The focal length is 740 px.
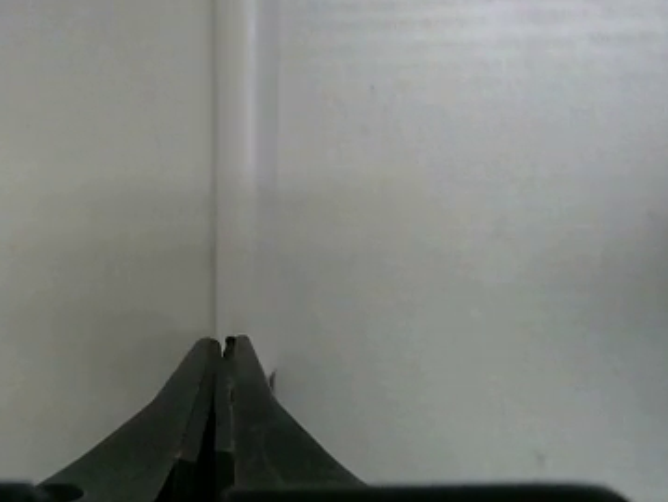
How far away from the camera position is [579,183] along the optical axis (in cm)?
15.7

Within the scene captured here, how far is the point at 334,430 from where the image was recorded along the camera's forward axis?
0.543ft

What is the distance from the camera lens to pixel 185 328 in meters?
0.16

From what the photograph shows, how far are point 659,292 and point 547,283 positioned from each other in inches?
0.89

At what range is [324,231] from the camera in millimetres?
159

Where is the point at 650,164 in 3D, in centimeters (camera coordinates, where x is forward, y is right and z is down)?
(15.6, 6.3, -1.7)

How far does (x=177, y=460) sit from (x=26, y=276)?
9.6 cm

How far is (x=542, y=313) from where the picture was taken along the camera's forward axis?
0.16 metres

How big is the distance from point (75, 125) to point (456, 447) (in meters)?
0.11

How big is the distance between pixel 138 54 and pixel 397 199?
2.49 inches

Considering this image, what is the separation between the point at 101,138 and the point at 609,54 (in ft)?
0.35

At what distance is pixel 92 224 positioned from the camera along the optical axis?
160mm

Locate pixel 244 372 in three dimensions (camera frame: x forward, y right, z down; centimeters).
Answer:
(11.8, -1.5, 2.0)

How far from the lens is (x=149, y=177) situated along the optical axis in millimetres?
158

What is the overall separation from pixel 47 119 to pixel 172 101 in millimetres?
29

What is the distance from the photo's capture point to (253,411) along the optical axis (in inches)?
3.95

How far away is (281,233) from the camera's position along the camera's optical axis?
15.9 centimetres

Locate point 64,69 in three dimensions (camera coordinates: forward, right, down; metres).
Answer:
(0.155, -0.059, -0.040)
